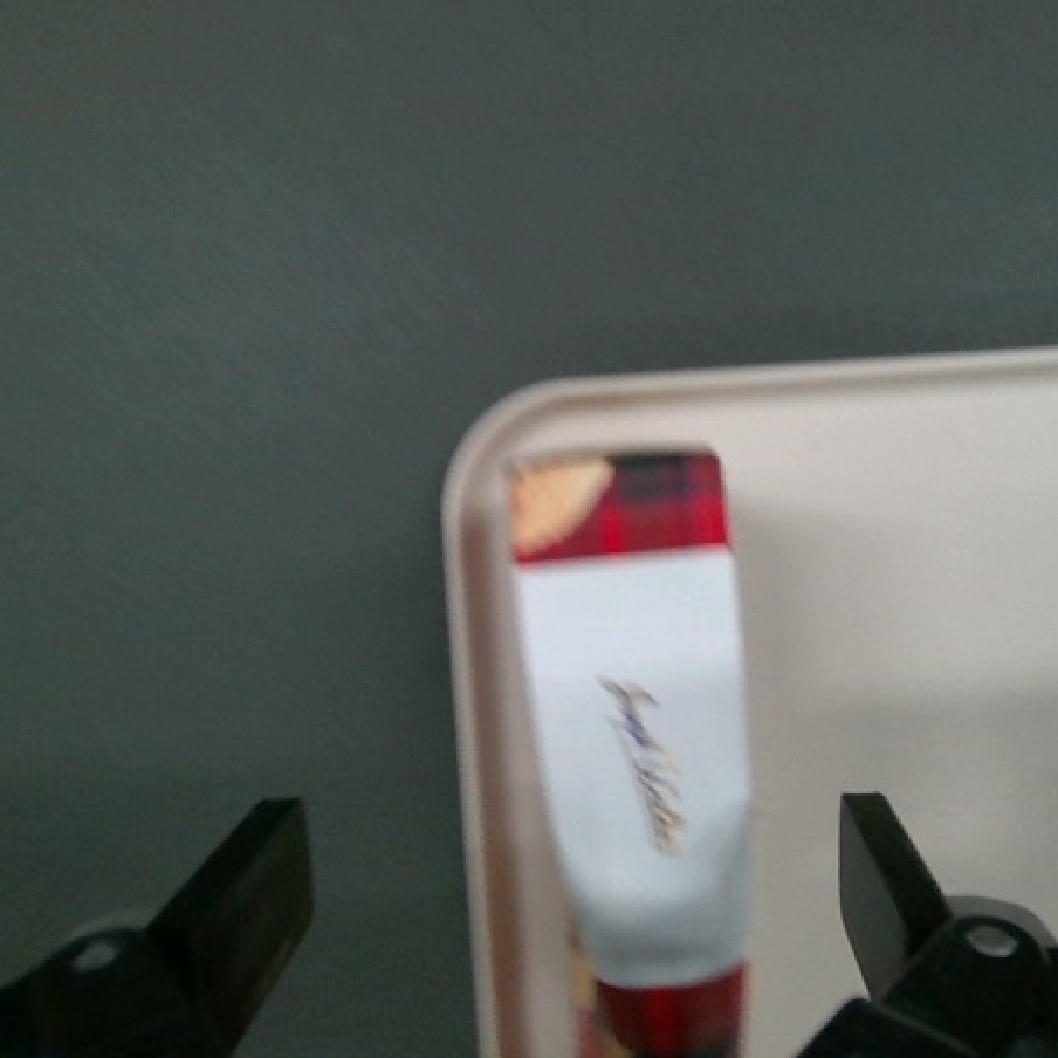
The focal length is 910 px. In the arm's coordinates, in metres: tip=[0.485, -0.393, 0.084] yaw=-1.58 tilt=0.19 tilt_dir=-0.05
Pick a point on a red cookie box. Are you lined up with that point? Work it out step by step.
Red cookie box: at (642, 740)
Spot straight below the gripper: (568, 789)
Error right in the picture ≈ 0.014 m
Error up in the picture ≈ 0.009 m
Picture right, in the arm's axes = (cos(yaw), sin(yaw)) = (cos(-1.58), sin(-1.58)) = (-0.009, -1.000)
Picture up, in the arm's axes = (-sin(yaw), cos(yaw)) = (1.000, -0.009)
Move = error right * picture right + error up * picture up = 0.014 * (-0.009, -1.000) + 0.009 * (1.000, -0.009) = (0.009, -0.014) m
New position = tip + move = (0.485, -0.393) + (0.009, -0.014) = (0.494, -0.407) m
Length of the move = sqrt(0.009^2 + (-0.014)^2) = 0.017 m
Lined up (within 0.02 m)? 0.017 < 0.02, so yes
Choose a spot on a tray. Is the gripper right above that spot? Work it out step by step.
Tray: at (1049, 541)
Spot straight below the gripper: (568, 789)
Error right in the picture ≈ 0.125 m
Error up in the picture ≈ 0.044 m
Picture right, in the arm's axes = (cos(yaw), sin(yaw)) = (cos(-1.58), sin(-1.58)) = (-0.009, -1.000)
Picture up, in the arm's axes = (-sin(yaw), cos(yaw)) = (1.000, -0.009)
Move = error right * picture right + error up * picture up = 0.125 * (-0.009, -1.000) + 0.044 * (1.000, -0.009) = (0.043, -0.125) m
New position = tip + move = (0.485, -0.393) + (0.043, -0.125) = (0.528, -0.518) m
Length of the move = sqrt(0.043^2 + (-0.125)^2) = 0.132 m
Lined up (within 0.02 m)? 0.132 >= 0.02, so no
